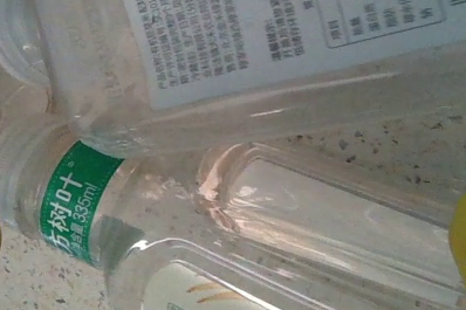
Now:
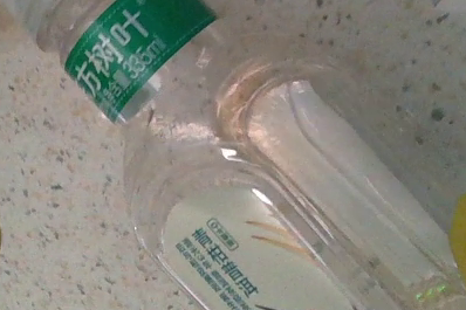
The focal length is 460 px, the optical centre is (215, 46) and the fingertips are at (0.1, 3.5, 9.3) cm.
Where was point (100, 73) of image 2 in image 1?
[63, 231]
